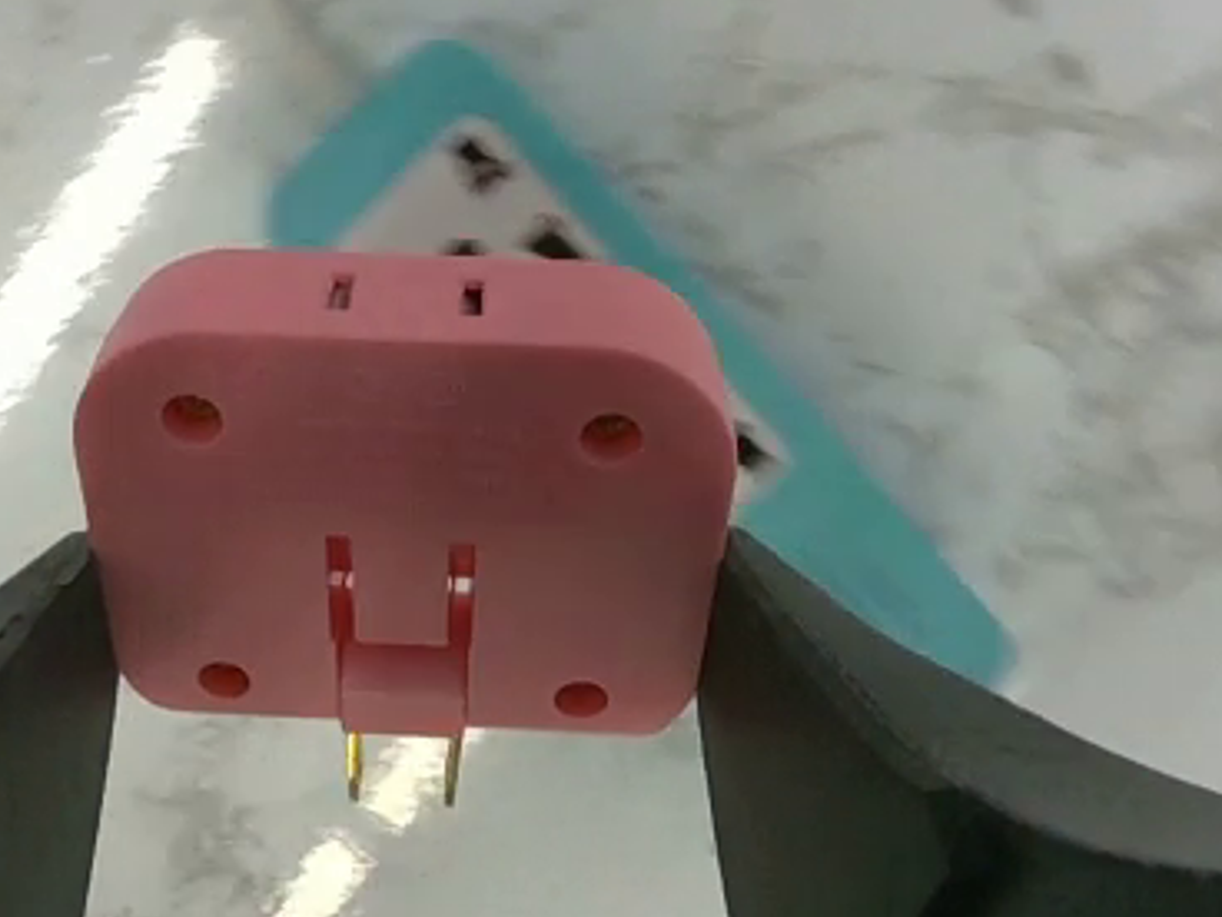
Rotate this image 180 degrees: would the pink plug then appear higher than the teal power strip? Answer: yes
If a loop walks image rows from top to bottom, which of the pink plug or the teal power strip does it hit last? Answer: the pink plug
